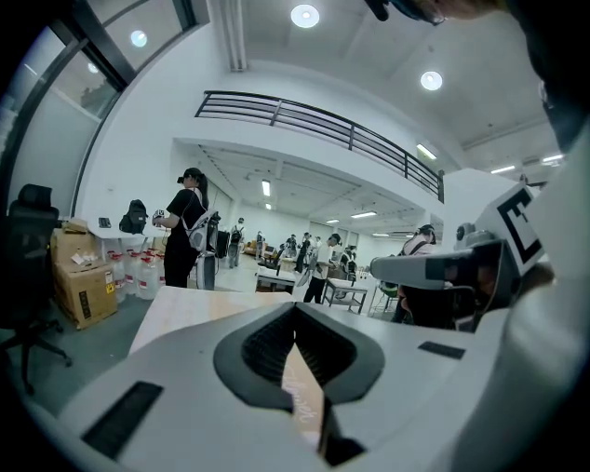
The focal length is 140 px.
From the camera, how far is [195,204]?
110.1 centimetres

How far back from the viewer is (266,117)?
2260mm

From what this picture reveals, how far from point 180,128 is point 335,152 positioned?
3.078m

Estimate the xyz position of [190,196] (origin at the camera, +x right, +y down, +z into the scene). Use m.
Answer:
(-0.938, -0.345, 1.063)

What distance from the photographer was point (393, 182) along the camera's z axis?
8.711ft

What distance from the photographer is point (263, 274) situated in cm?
216.8

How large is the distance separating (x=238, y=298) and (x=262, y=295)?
139 millimetres

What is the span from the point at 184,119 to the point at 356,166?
3578 millimetres

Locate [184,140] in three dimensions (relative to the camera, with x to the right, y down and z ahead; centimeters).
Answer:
(-210.2, -180.9, 192.6)

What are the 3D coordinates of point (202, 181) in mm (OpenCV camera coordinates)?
(-936, -550, 1211)

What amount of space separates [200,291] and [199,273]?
22.50 inches

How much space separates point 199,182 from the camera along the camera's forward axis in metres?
1.196

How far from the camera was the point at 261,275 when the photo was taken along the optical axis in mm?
2140

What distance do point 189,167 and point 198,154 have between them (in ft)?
1.482

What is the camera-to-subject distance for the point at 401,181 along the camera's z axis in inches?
105.61

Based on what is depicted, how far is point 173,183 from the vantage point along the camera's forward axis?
2.279 m

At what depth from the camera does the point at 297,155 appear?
7.488 feet
